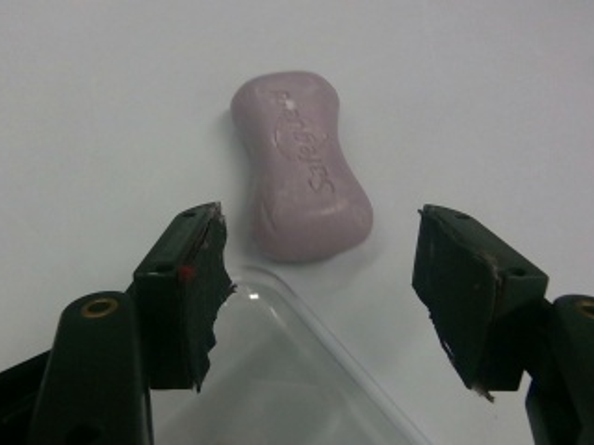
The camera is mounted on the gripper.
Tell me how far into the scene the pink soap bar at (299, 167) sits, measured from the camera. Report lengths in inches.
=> 6.3 inches.
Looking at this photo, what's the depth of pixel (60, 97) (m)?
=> The depth is 0.213 metres.
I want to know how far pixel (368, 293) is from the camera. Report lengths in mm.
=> It's about 172 millimetres away.
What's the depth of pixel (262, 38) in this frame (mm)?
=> 236 millimetres or so.
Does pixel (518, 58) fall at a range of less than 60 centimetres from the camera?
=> Yep
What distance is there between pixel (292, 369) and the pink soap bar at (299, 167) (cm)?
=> About 8.0 centimetres.
